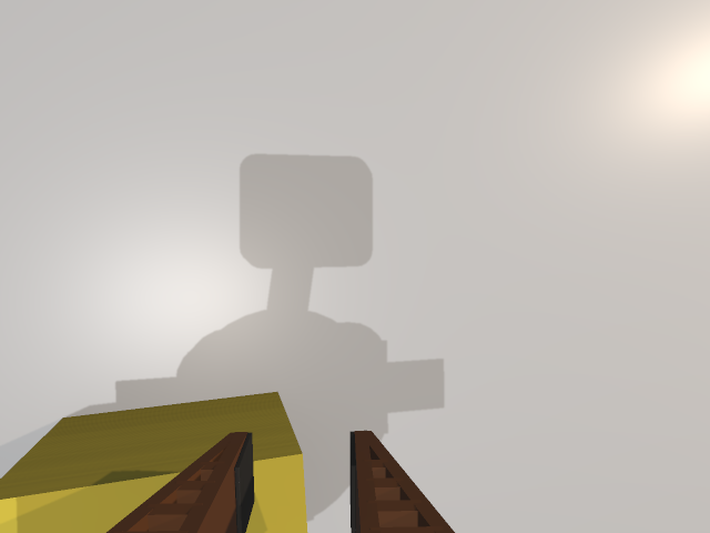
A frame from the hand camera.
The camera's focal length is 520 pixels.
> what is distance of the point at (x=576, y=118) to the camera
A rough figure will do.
23 cm
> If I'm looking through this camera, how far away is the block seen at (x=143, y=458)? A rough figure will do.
14 cm
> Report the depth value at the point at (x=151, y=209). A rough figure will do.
19 cm
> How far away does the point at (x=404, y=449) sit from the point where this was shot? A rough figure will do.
21 cm
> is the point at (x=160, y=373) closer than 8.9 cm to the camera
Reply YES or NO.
NO
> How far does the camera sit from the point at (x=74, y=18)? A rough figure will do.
18 cm
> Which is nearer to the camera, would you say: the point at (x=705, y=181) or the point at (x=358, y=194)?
The point at (x=358, y=194)
